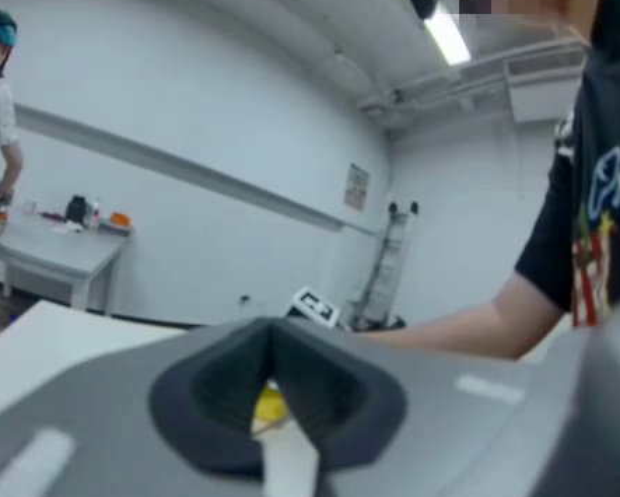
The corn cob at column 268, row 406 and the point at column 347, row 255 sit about 2.63m from each other.
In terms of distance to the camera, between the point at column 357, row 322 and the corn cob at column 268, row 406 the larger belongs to the point at column 357, row 322.
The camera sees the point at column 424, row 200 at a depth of 2.69m.
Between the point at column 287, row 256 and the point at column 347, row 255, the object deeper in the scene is the point at column 347, row 255.
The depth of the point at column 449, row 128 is 2.45m.
